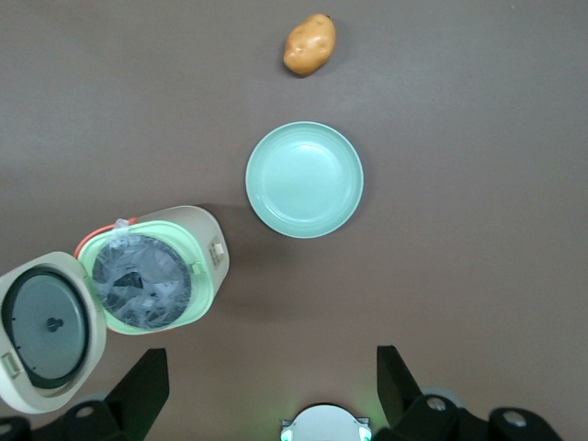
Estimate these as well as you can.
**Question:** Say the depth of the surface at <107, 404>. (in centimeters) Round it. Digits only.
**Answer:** 10

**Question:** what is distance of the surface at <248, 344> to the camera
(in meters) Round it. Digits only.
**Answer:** 0.71

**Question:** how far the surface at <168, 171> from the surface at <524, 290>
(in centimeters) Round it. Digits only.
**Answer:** 69

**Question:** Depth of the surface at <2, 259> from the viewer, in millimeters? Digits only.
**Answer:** 685

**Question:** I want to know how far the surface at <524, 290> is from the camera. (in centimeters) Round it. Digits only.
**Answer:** 65

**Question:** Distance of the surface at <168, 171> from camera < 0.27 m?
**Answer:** no

